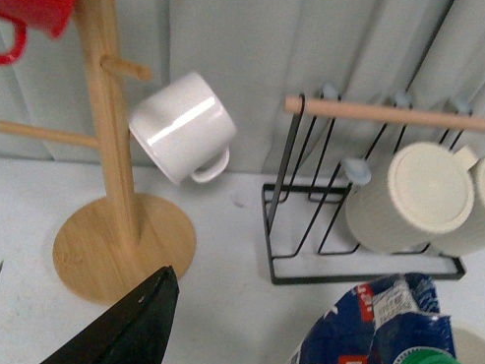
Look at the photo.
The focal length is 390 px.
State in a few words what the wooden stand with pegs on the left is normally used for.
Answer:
Hanging mugs
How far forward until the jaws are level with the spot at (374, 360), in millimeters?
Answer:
About 44 mm along the axis.
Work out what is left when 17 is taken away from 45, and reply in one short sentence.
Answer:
Taking 17 away from 45 leaves 28.
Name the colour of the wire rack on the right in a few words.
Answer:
Black
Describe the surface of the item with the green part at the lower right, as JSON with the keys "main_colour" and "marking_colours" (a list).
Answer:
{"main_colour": "dark blue", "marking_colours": ["white", "red"]}
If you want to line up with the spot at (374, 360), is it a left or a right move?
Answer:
Easy: right.
